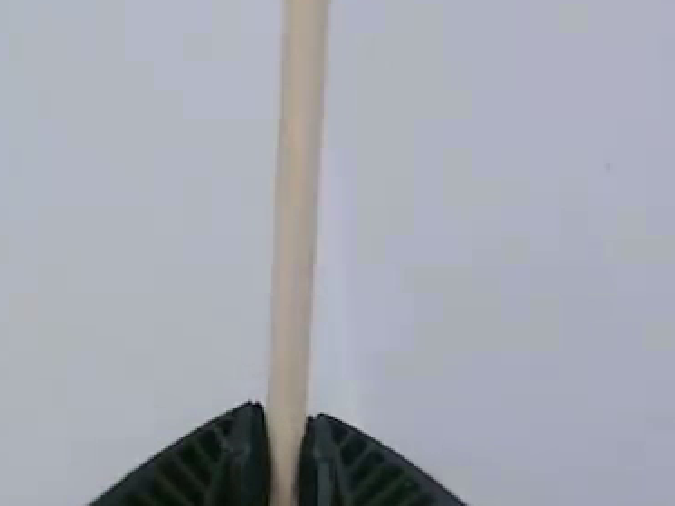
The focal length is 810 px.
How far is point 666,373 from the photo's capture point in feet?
1.388

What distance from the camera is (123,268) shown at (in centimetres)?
49.6

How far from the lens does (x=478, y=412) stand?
527mm

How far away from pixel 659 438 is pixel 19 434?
0.357 metres

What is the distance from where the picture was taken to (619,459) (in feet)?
1.510

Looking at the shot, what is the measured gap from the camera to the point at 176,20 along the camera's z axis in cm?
49.8

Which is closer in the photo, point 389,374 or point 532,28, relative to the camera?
point 532,28

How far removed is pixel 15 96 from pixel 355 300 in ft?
0.857

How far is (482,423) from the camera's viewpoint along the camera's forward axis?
52.7 centimetres

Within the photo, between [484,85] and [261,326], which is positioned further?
[261,326]

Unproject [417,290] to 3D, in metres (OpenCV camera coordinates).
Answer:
(0.053, 0.025, 0.538)

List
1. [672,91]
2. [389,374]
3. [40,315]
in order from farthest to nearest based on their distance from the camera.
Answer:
[389,374] → [40,315] → [672,91]

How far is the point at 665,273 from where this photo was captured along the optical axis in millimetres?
409

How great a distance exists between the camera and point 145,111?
0.493 metres

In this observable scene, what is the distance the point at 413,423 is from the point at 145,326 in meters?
0.199

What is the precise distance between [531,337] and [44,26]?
1.074 ft

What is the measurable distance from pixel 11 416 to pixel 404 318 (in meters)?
0.252

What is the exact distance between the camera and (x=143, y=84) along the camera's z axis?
490mm

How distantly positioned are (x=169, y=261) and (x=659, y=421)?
30.1 centimetres

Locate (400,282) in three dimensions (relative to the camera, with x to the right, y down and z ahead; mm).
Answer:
(43, 20, 546)

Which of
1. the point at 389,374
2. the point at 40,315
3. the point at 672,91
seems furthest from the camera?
the point at 389,374

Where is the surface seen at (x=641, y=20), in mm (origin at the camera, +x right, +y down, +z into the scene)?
(144, -110, 387)
